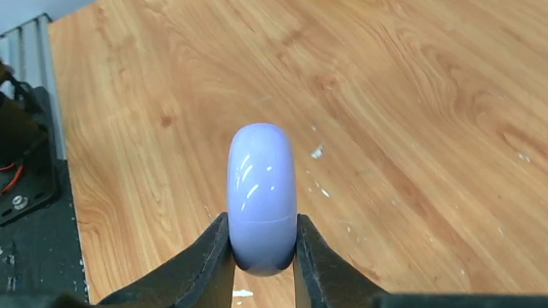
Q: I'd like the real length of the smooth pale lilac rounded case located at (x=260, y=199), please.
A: Estimated 0.047m.
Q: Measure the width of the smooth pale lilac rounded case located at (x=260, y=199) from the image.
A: It's about 0.020m across.
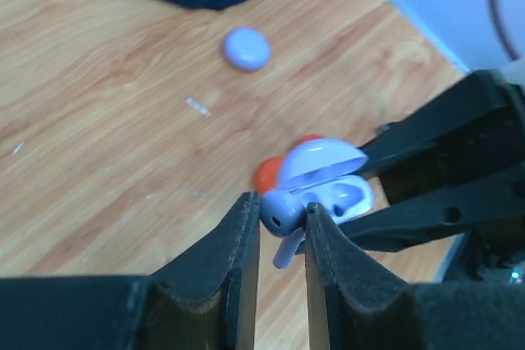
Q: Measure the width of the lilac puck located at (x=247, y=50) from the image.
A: It's about 0.050m across.
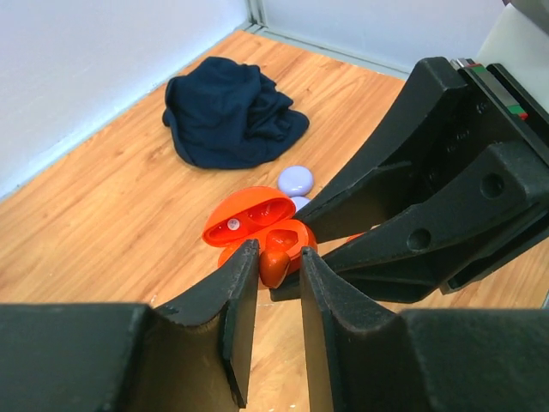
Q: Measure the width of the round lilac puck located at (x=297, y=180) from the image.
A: It's about 0.051m across.
